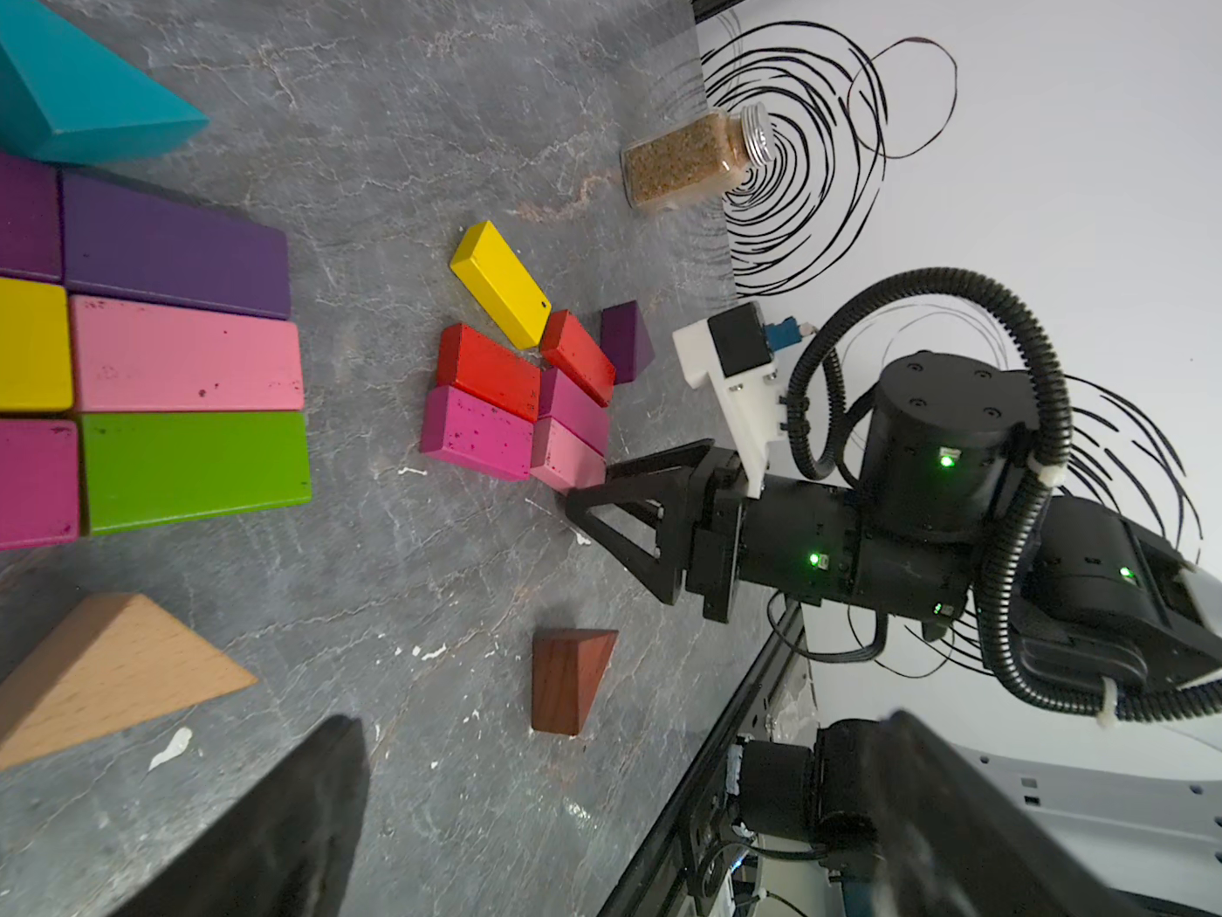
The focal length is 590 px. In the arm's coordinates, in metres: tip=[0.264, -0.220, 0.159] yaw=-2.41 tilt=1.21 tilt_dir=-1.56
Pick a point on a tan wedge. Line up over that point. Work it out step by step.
Tan wedge: pixel (90, 681)
Spot straight below the gripper: (211, 690)
Error right in the image ≈ -0.026 m
Error up in the image ≈ 0.005 m
Image right, in the arm's axes = (cos(yaw), sin(yaw)) = (cos(-2.41), sin(-2.41)) = (-0.744, -0.668)
Image up, in the arm's axes = (-sin(yaw), cos(yaw)) = (0.668, -0.744)
Move = error right × image right + error up × image up = -0.026 × (-0.744, -0.668) + 0.005 × (0.668, -0.744) = (0.023, 0.014) m
Target = tip + move = (0.264, -0.220) + (0.023, 0.014) = (0.287, -0.206) m
Distance to move = √(0.023² + 0.014²) = 0.027 m
Already lined up (within 0.02 m)? 0.027 ≥ 0.02, so no
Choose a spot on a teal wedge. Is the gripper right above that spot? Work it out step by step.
Teal wedge: pixel (37, 74)
Spot straight below the gripper: (211, 690)
Error right in the image ≈ -0.065 m
Error up in the image ≈ 0.132 m
Image right, in the arm's axes = (cos(yaw), sin(yaw)) = (cos(-2.41), sin(-2.41)) = (-0.744, -0.668)
Image up, in the arm's axes = (-sin(yaw), cos(yaw)) = (0.668, -0.744)
Move = error right × image right + error up × image up = -0.065 × (-0.744, -0.668) + 0.132 × (0.668, -0.744) = (0.137, -0.055) m
Target = tip + move = (0.264, -0.220) + (0.137, -0.055) = (0.401, -0.275) m
Distance to move = √(0.137² + (-0.055)²) = 0.148 m
Lined up (within 0.02 m)? 0.148 ≥ 0.02, so no
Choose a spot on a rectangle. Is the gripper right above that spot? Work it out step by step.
Rectangle: pixel (55, 349)
Spot straight below the gripper: (211, 690)
Error right in the image ≈ -0.045 m
Error up in the image ≈ 0.078 m
Image right, in the arm's axes = (cos(yaw), sin(yaw)) = (cos(-2.41), sin(-2.41)) = (-0.744, -0.668)
Image up, in the arm's axes = (-sin(yaw), cos(yaw)) = (0.668, -0.744)
Move = error right × image right + error up × image up = -0.045 × (-0.744, -0.668) + 0.078 × (0.668, -0.744) = (0.086, -0.028) m
Target = tip + move = (0.264, -0.220) + (0.086, -0.028) = (0.350, -0.248) m
Distance to move = √(0.086² + (-0.028)²) = 0.090 m
Lined up (within 0.02 m)? 0.090 ≥ 0.02, so no
